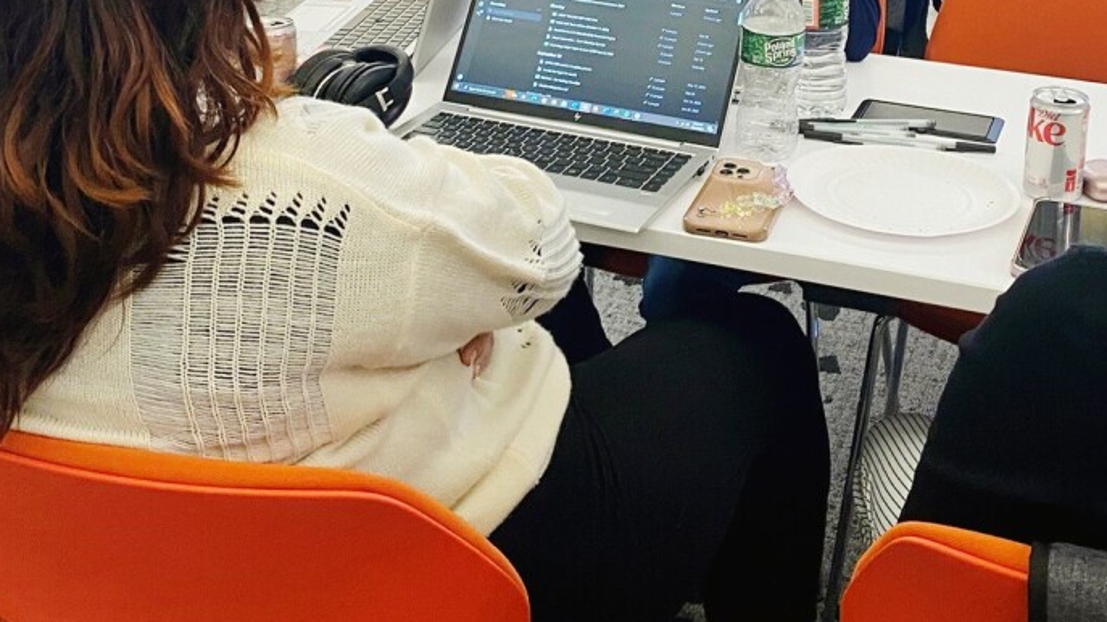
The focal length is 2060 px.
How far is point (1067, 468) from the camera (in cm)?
123.6
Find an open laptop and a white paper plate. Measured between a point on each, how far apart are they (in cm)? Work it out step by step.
Open laptop: at (595, 71), depth ~ 192.5 cm
White paper plate: at (901, 190), depth ~ 181.4 cm
Offset across the image ~ 29.5 cm
Depth offset = 192.5 - 181.4 = 11.1 cm
Straight-line distance = sqrt(offset across the image**2 + depth offset**2) = sqrt(29.5**2 + 11.1**2) = 31.5 cm
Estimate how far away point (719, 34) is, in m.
1.894
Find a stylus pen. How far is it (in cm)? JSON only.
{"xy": [901, 140], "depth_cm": 191.2}
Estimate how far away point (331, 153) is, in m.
1.362
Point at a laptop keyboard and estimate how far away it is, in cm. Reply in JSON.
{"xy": [559, 152], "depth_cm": 185.7}
